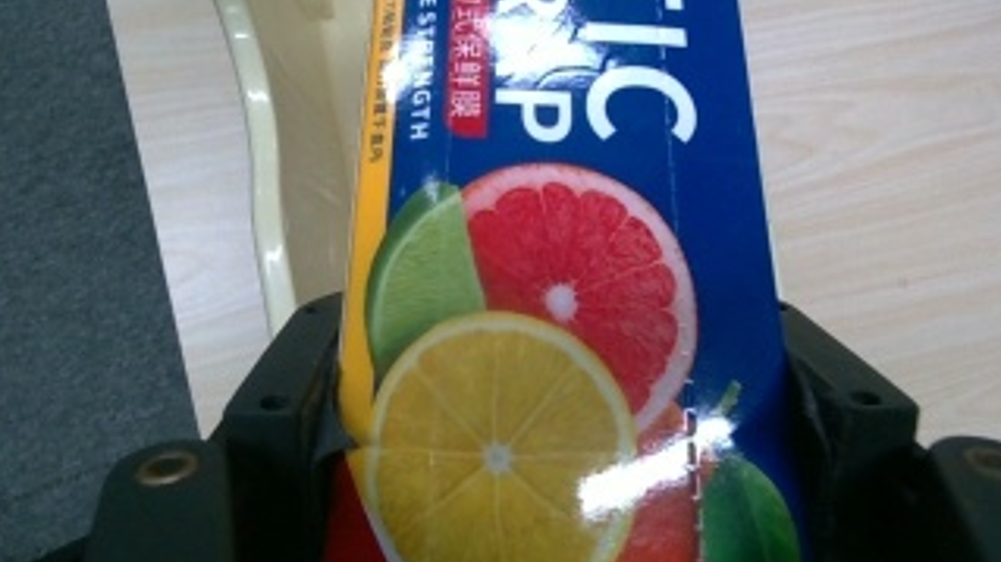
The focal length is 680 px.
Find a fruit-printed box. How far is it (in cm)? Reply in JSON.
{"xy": [563, 516], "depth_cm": 7.6}
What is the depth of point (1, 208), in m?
0.972
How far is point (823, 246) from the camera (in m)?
0.390
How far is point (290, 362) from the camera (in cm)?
8.3
